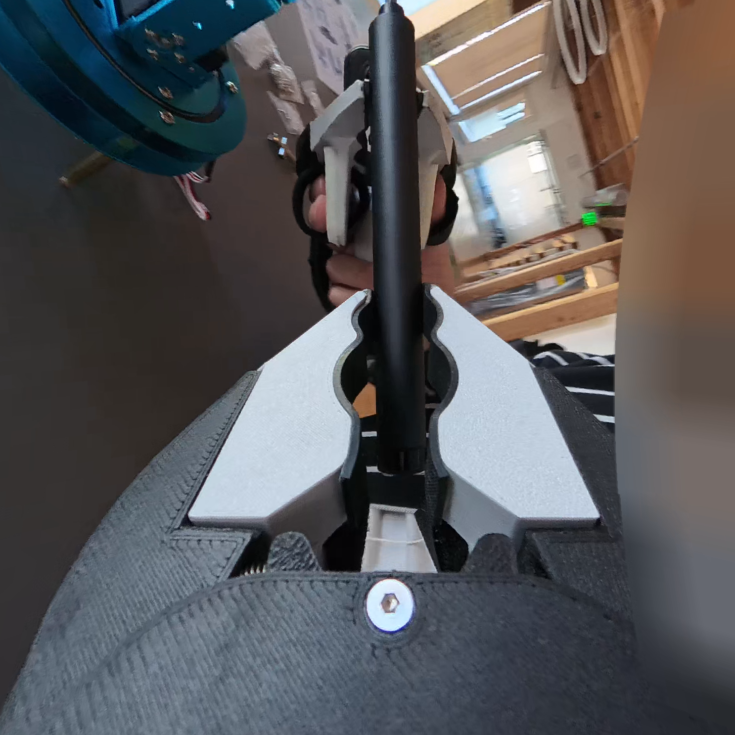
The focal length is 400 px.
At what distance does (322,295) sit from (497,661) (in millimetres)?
246

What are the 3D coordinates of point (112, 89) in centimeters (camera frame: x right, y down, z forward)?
(-10.6, -11.7, 16.5)

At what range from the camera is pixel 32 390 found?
18.9 cm

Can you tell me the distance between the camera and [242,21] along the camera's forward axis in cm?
15.9

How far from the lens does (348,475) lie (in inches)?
2.92

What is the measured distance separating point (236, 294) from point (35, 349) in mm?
135

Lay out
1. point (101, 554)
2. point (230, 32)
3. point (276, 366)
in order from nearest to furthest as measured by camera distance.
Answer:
point (101, 554), point (276, 366), point (230, 32)

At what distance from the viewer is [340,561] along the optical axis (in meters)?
0.27

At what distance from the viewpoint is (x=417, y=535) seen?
0.864 ft

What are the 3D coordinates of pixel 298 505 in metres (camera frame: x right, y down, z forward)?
(-0.011, 0.022, 0.070)

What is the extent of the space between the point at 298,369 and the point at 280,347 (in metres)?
0.25

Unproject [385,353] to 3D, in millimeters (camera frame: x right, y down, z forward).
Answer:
(7, -6, 134)

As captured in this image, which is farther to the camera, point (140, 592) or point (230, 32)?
point (230, 32)

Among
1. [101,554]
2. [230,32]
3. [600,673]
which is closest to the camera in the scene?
[600,673]

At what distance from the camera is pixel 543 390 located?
0.09 metres

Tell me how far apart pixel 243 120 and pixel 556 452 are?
0.26m

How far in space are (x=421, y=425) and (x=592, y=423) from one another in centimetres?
6.3

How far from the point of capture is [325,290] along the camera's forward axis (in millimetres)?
270

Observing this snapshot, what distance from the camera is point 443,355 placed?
3.93 inches

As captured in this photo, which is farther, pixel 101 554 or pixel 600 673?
pixel 101 554

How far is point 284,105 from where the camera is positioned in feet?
1.42

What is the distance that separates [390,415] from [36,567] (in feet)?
0.52

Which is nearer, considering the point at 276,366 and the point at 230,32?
the point at 276,366
